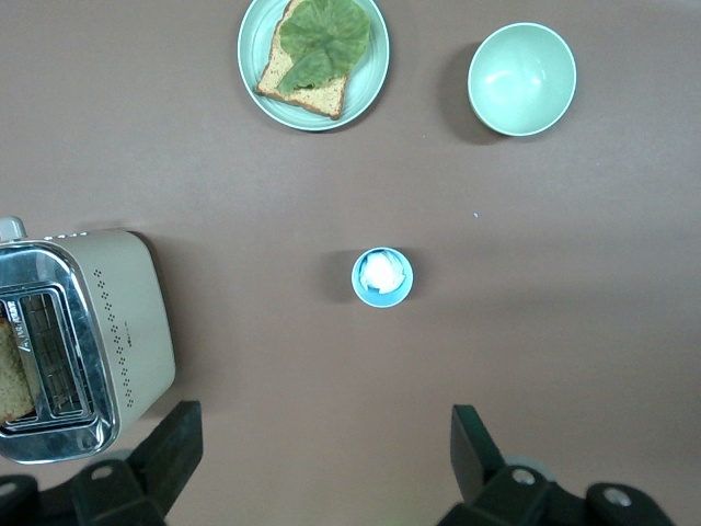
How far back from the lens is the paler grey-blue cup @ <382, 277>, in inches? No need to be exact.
24
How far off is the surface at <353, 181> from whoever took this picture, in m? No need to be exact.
0.60
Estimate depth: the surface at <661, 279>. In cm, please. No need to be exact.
62
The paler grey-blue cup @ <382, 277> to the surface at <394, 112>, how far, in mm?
231
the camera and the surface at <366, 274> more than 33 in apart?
No
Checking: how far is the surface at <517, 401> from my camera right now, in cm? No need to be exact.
65
